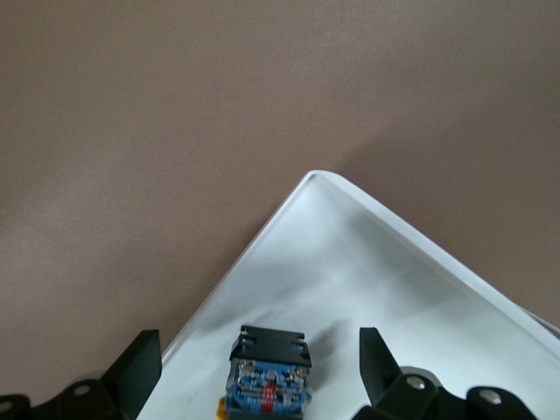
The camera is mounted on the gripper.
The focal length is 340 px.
Query: So how far away from us is the point at x=36, y=155 in this picture?
Result: Approximately 223 mm.
Query: How much distance separates the camera from the point at x=171, y=298?
Result: Around 243 mm.
Query: How much distance separates the camera from the point at x=453, y=66?
Result: 227 mm from the camera.
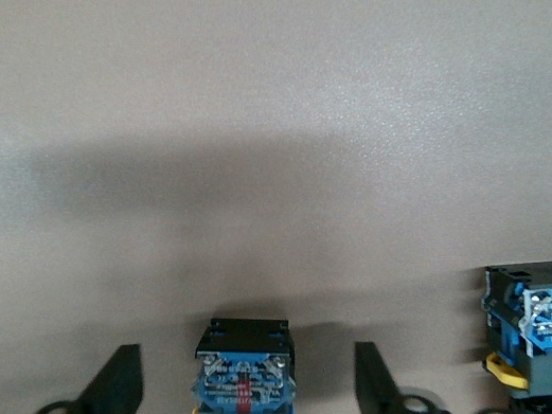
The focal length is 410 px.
Query: So how far away from us is the point at x=320, y=162 in this picture?
Result: Approximately 155 mm.
Query: How much distance separates the camera from the point at x=73, y=263?
Result: Around 162 mm.
Query: How much distance separates the camera from the point at x=318, y=69?
Result: 150 mm from the camera.
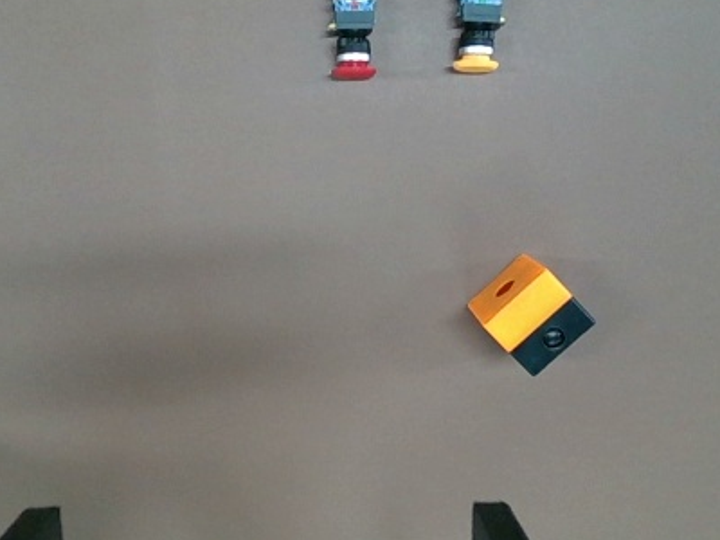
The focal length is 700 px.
Query: So how far away from us is the point at x=63, y=299 in this picture?
Result: Approximately 647 mm.
Query: How much distance separates the camera from the point at x=335, y=292?
Result: Around 659 mm.
Query: How much distance separates the camera from the point at x=672, y=461?
Result: 710 mm from the camera.
